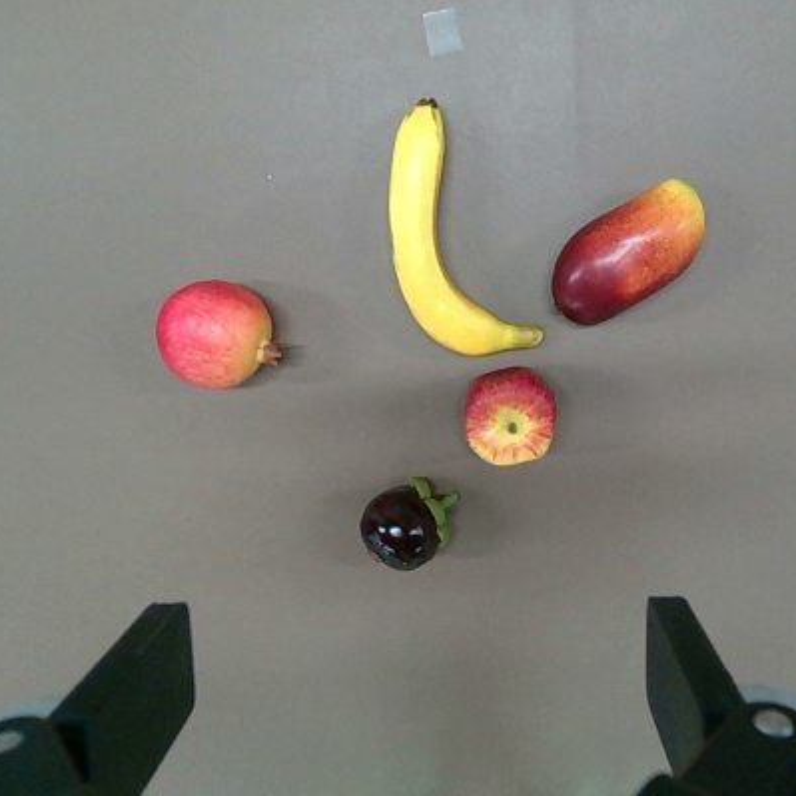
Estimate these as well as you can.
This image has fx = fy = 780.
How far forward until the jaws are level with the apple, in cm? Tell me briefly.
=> About 36.1 centimetres along the axis.
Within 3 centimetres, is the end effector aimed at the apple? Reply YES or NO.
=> NO.
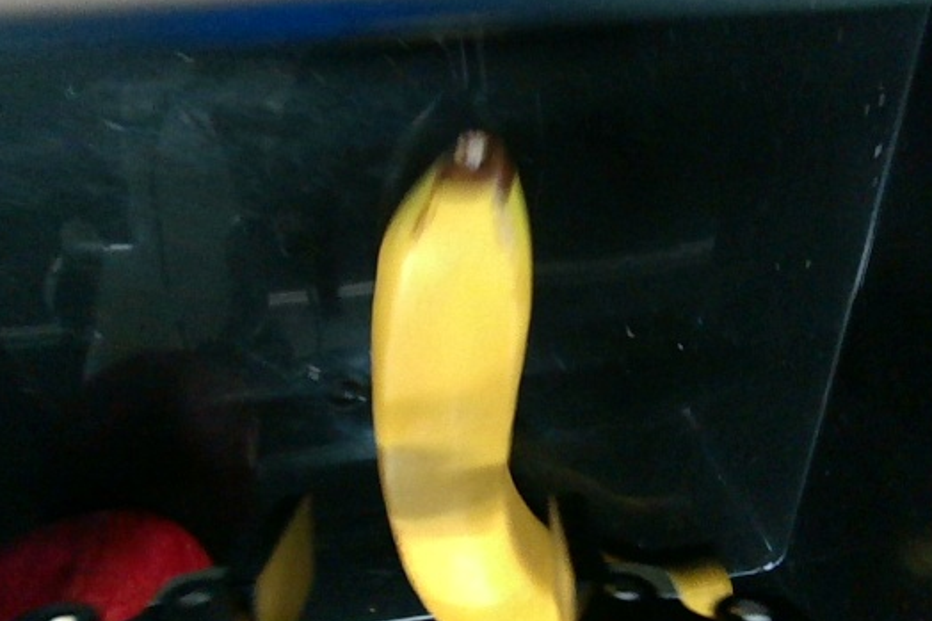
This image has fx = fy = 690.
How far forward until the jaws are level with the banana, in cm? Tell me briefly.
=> About 0.7 centimetres along the axis.
